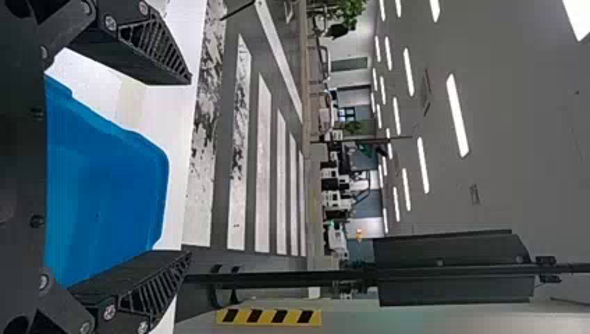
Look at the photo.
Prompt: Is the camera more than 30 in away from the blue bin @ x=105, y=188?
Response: No

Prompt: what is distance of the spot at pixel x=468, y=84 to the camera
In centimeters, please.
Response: Approximately 413.0 cm

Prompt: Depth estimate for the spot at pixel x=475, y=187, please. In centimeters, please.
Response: Approximately 403.2 cm

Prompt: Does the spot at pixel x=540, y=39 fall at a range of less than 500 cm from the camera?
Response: Yes

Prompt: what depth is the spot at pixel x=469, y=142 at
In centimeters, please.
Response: Approximately 417.7 cm

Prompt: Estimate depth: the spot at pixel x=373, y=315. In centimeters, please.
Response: Approximately 220.5 cm

